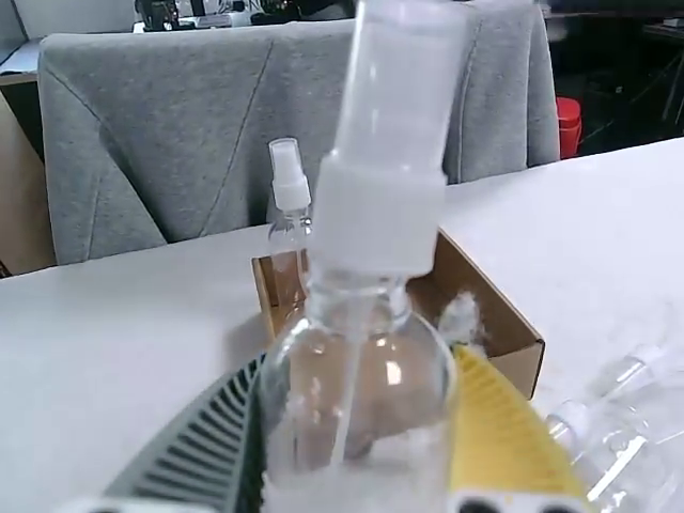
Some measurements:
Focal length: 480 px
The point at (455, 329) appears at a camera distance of 13.5 inches.
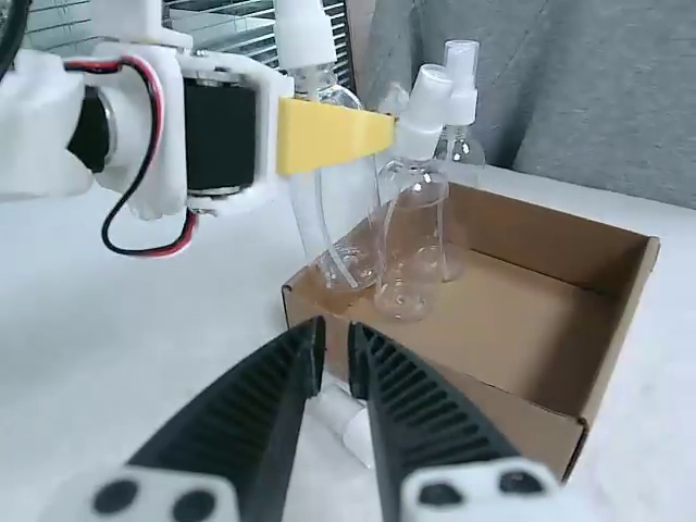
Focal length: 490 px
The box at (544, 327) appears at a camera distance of 11.5 inches.
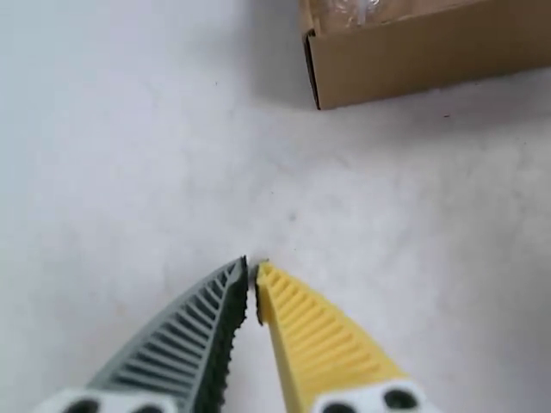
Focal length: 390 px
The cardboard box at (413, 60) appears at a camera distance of 6.8 inches.
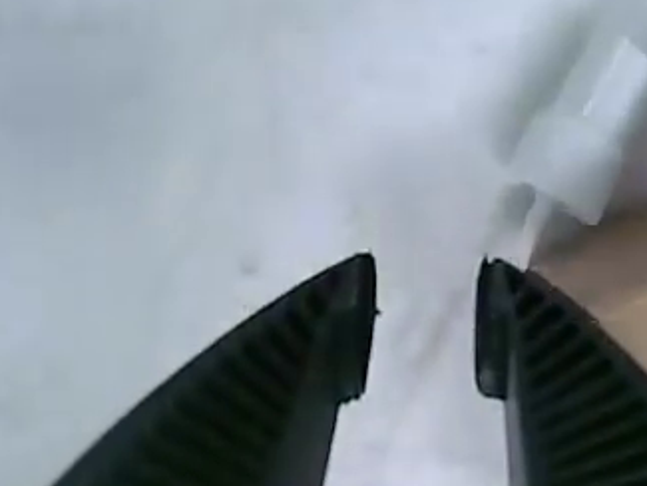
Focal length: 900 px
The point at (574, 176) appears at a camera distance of 8.1 inches.
